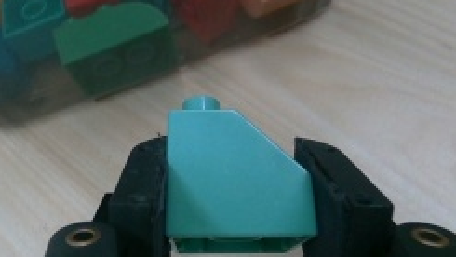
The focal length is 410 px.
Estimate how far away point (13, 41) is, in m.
0.148
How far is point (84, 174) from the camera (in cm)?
18.2
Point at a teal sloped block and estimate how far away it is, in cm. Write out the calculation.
Location: (239, 185)
Endpoints: (241, 116), (241, 252)
Size in pixels = 252 - 116 = 136 px
True size ≈ 3.2 cm
Distance from the camera = focal length × true size / size in pixels = 410 × 3.2 / 136 = 9.6 cm
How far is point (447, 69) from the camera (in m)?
0.179
